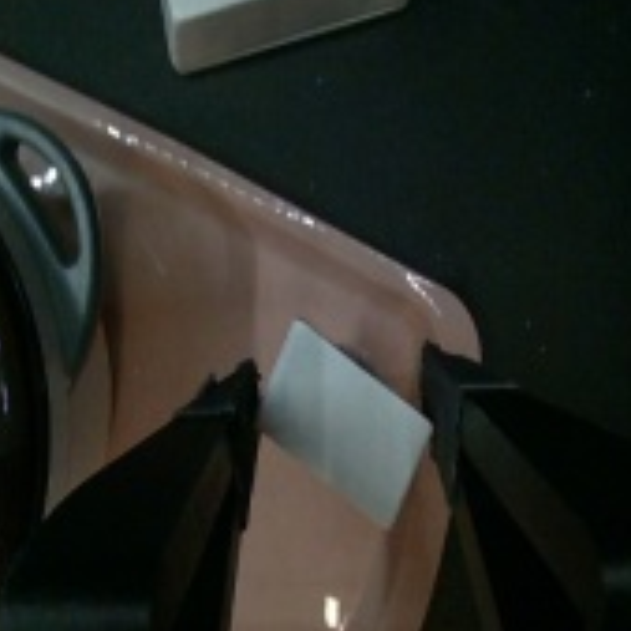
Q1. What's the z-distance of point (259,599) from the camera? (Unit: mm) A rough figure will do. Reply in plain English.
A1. The camera is 167 millimeters from point (259,599).

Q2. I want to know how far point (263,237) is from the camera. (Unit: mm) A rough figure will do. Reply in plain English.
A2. The depth is 165 millimeters.

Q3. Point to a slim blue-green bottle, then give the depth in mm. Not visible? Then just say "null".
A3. null

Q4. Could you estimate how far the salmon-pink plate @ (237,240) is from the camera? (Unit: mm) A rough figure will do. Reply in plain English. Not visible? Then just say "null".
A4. Approximately 165 millimeters.

